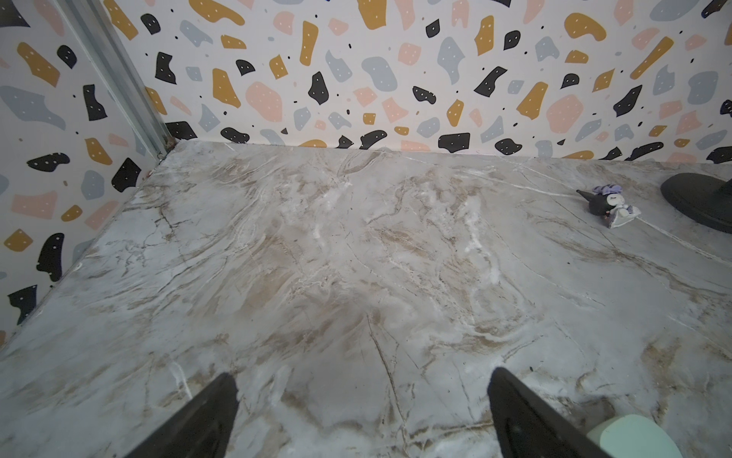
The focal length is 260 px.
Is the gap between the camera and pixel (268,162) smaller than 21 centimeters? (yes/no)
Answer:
No.
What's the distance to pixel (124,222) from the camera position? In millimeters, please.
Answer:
That's 330 millimeters.
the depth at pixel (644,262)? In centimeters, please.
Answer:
31.5 centimeters from the camera.
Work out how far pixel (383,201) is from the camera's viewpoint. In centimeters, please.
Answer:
The depth is 36.9 centimeters.
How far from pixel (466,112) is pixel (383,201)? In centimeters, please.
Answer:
Looks like 22.0 centimeters.
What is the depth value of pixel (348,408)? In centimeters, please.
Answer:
Roughly 21.2 centimeters.
